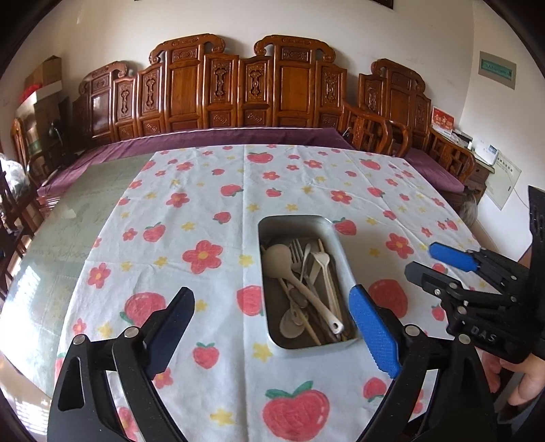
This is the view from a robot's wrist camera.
How far is the spot at x=300, y=124 from where the picture was taken in m? Answer: About 1.217 metres from the camera.
Camera-to-spot at x=295, y=350 range in m? Answer: The spot at x=295, y=350 sits about 0.192 metres away.
ok so the spot at x=349, y=397 and the spot at x=95, y=207, which one is further away from the camera in this shot Answer: The spot at x=95, y=207 is further.
Verify: the spot at x=412, y=307 has smaller depth from the camera than the spot at x=274, y=121. Answer: yes
Guess how far the spot at x=134, y=161 is from the lens. (Unit: m) Answer: Looks like 0.599 metres.
Estimate, in the real 3D scene, the distance from the spot at x=95, y=207 to the spot at x=412, y=307. (Unit: m) Answer: About 0.758 metres.
